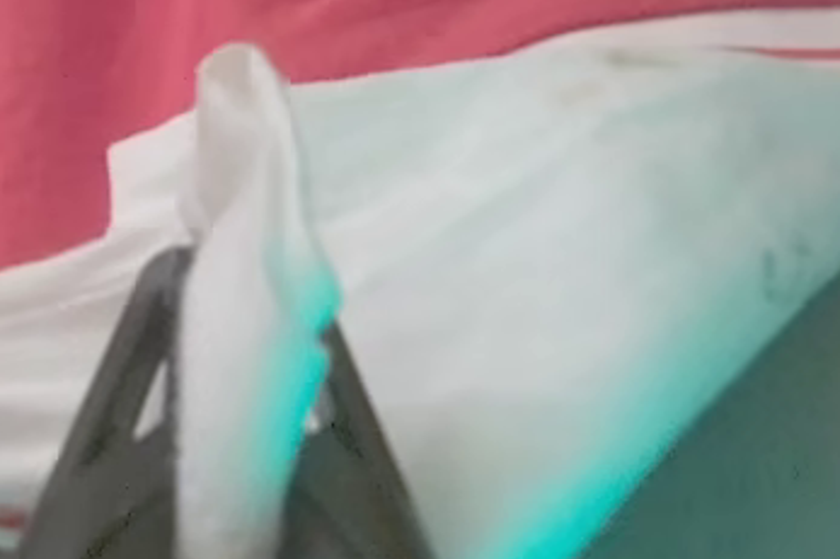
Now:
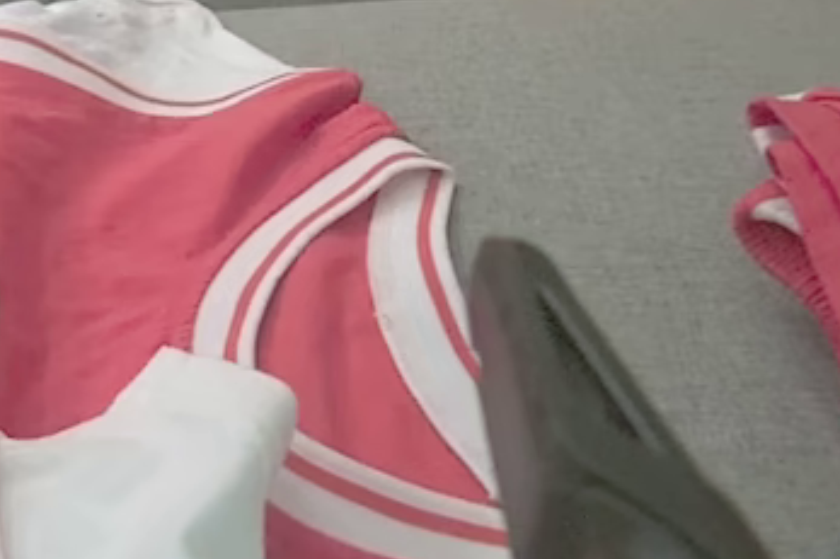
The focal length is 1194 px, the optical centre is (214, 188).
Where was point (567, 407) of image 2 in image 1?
on the gripper
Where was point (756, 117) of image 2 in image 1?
out of view
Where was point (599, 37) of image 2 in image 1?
out of view
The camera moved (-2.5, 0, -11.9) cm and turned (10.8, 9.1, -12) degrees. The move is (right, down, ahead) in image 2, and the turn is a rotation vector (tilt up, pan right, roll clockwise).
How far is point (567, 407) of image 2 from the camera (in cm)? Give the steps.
Same point in image 1: it moves with the camera, so can't triangulate
Depth ≈ 8.7 cm
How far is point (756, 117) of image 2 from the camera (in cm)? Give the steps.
Same point in image 1: out of view, so can't triangulate
Depth ≈ 28.5 cm
